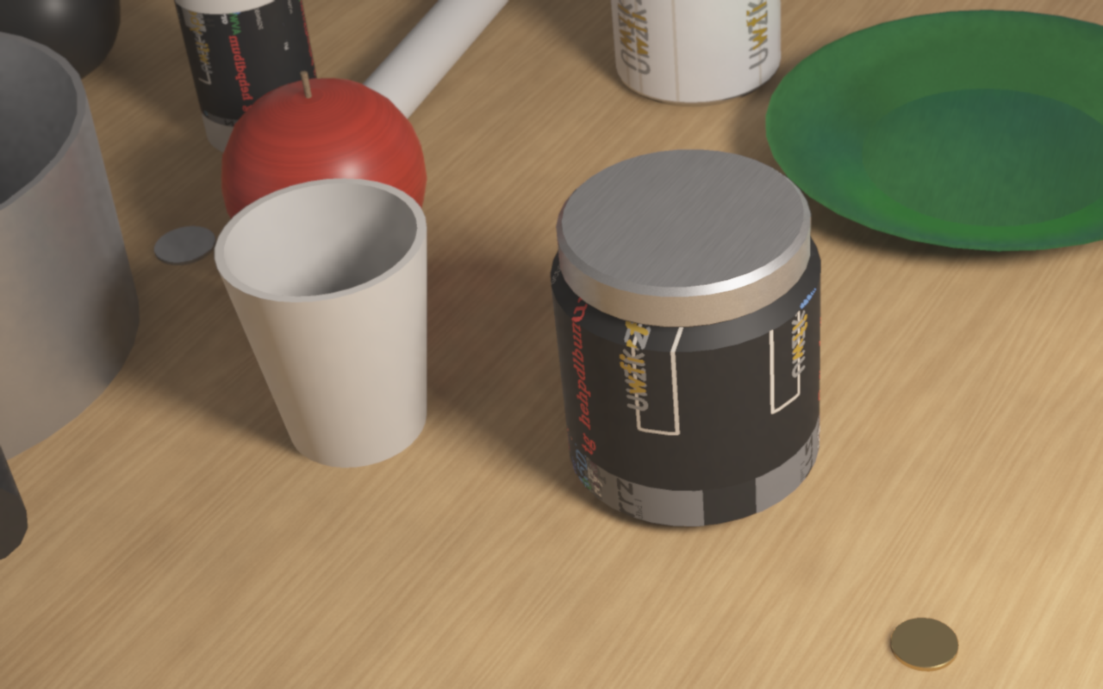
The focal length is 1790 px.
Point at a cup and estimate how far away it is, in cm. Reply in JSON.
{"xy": [340, 340], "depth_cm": 57.7}
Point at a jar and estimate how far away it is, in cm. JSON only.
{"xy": [688, 336], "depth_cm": 53.1}
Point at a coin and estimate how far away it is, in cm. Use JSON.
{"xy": [184, 245], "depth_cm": 73.3}
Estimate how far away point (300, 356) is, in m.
0.582
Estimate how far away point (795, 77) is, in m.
0.760
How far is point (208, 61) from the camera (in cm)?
76.1
